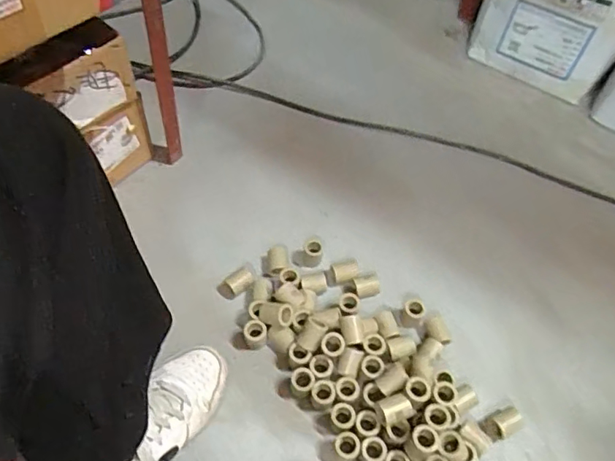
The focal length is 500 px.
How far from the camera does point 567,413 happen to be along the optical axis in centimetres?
60.1

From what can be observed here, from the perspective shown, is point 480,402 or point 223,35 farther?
point 223,35

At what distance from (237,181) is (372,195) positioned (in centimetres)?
21.9

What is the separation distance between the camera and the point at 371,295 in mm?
689

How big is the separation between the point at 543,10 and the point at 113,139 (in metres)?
0.744

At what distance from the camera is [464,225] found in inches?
30.89

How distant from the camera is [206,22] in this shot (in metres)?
1.001

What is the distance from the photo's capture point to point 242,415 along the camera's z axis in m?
0.597

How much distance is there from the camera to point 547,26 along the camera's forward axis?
0.873m

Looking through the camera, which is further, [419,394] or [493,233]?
[493,233]

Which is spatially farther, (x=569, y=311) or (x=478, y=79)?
(x=478, y=79)

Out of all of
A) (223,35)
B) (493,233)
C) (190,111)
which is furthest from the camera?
(223,35)

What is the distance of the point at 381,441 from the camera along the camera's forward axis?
56.2cm

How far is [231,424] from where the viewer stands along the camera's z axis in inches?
23.16

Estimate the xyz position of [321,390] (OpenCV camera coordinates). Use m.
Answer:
(0.017, 0.194, 0.604)

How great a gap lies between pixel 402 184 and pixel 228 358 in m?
0.392

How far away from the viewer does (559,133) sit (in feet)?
3.137

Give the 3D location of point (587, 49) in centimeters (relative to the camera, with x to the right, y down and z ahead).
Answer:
(48.1, -31.1, 85.7)

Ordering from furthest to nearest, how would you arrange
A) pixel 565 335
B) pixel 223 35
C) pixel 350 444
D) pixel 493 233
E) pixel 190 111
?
pixel 223 35 → pixel 190 111 → pixel 493 233 → pixel 565 335 → pixel 350 444

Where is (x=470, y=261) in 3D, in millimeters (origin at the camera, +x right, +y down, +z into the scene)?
(245, 47, 748)

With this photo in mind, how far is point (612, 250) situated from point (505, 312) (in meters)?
0.193

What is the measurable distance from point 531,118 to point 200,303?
0.742 m

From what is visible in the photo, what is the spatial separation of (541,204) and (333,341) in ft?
1.389
